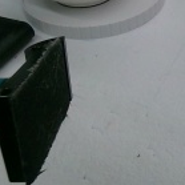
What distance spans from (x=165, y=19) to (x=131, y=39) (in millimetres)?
51

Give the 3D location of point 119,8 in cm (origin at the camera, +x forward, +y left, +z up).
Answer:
(30.3, -2.9, 8.9)

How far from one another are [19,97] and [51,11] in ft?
0.83

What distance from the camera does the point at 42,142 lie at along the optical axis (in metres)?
0.09

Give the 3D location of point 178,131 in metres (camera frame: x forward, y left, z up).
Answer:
(0.208, -0.064, -0.029)

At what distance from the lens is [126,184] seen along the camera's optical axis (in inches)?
7.47

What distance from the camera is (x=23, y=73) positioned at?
8.7 cm

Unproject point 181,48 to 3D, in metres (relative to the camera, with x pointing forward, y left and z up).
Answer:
(0.268, -0.086, 0.042)

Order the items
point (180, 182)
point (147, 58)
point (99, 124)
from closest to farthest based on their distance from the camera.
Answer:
point (180, 182) → point (99, 124) → point (147, 58)

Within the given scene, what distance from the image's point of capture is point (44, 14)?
0.31 meters

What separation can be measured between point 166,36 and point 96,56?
0.243 feet

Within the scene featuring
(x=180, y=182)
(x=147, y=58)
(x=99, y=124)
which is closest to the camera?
(x=180, y=182)

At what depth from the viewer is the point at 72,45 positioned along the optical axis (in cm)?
29.2

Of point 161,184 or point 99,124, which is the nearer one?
point 161,184

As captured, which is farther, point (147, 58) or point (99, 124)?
point (147, 58)

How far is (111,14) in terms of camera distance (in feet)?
0.98

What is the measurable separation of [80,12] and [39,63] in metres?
0.23

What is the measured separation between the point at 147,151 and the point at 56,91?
0.390ft

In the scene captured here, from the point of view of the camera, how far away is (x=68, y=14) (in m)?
0.31

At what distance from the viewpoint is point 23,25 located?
294 millimetres

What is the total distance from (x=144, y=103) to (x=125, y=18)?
0.341ft

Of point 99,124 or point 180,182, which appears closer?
point 180,182

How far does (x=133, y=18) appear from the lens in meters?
0.29
